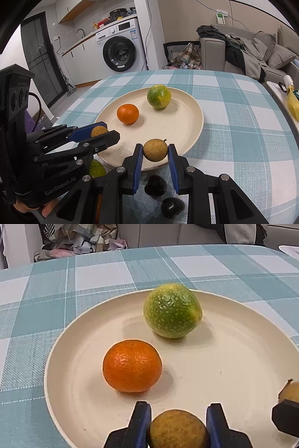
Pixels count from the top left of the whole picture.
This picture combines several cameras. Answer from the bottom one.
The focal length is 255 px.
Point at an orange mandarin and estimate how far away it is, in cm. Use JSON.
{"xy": [132, 366], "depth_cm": 17.6}
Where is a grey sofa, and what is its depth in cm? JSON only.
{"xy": [290, 233], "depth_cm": 127.7}
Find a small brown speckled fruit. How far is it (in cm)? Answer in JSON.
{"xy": [179, 439], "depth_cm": 9.6}
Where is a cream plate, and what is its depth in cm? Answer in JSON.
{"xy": [239, 374], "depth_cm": 22.1}
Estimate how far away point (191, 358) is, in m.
0.231
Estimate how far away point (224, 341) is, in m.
0.253
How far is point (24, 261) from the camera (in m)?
1.164
